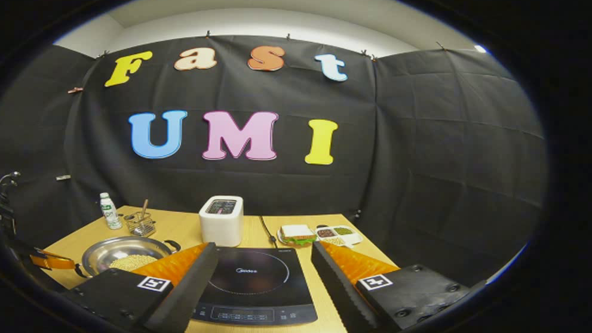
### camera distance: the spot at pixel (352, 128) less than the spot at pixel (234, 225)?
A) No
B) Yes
A)

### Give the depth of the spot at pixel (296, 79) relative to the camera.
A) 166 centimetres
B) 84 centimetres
B)

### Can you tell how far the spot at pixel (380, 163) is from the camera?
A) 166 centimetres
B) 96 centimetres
B)

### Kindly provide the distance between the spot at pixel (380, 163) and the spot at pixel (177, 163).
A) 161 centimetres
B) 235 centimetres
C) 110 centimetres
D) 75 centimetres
C)

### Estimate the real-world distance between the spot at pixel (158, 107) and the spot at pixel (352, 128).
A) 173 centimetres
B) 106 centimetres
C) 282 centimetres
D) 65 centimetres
B)

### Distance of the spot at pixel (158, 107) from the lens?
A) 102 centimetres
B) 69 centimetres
B)

